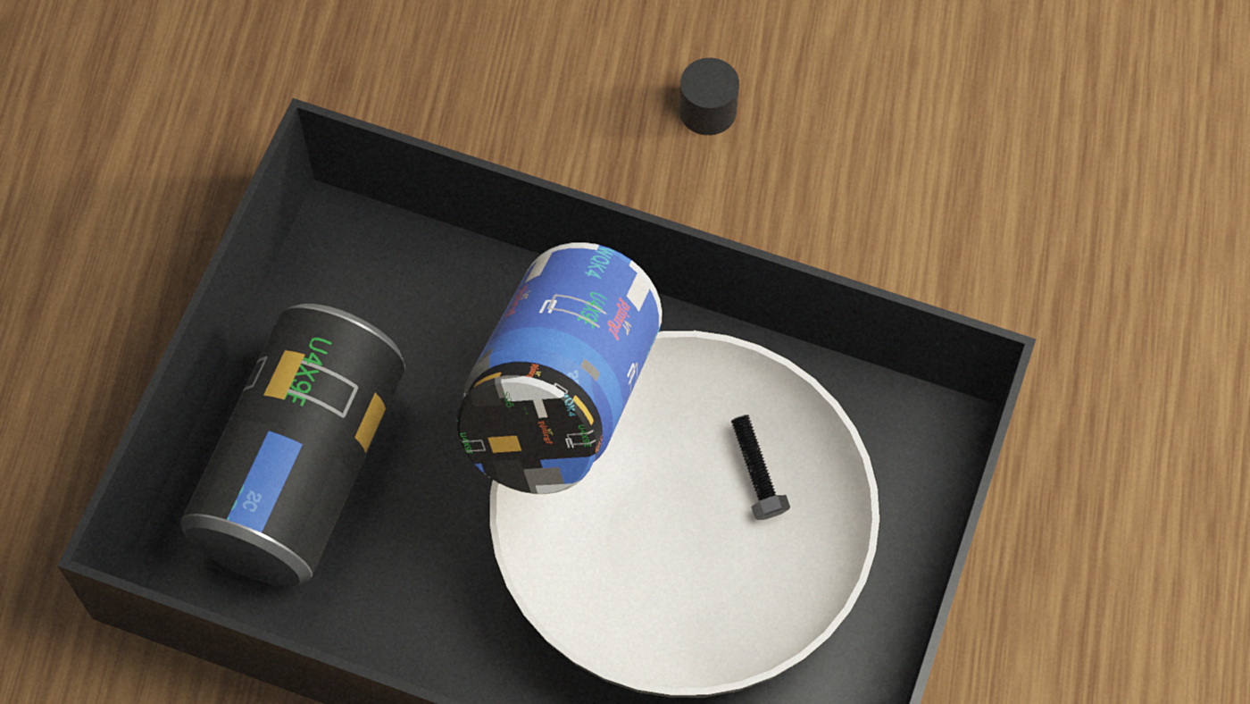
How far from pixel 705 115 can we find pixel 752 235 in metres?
0.067

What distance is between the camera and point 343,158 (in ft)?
3.704

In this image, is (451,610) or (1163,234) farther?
(1163,234)

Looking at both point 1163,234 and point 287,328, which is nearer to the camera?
point 287,328

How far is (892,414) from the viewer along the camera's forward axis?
1108 mm

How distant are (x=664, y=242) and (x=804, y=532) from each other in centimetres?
15.5

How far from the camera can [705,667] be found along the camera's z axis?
1034mm

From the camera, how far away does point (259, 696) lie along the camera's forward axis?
1.048 metres

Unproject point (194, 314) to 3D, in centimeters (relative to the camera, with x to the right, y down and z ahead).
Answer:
(-20.3, -1.8, 105.0)

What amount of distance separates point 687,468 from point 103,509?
0.279 metres

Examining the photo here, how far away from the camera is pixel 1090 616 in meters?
1.067

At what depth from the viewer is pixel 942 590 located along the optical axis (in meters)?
1.055

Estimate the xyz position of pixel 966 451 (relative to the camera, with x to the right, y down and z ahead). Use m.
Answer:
(0.168, 0.049, 1.099)

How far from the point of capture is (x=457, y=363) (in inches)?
44.03

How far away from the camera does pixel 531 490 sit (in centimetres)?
97.3

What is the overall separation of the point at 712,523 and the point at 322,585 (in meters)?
0.190
